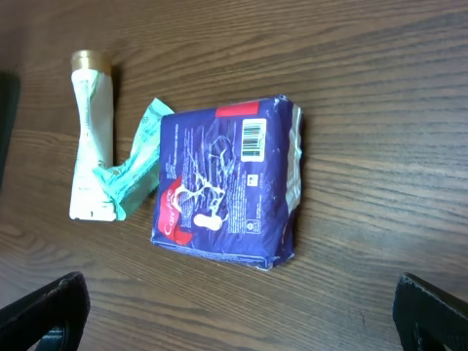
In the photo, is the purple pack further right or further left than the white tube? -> right
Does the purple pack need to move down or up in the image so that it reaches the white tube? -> up
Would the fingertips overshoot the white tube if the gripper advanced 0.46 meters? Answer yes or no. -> yes
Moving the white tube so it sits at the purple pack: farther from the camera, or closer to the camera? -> closer
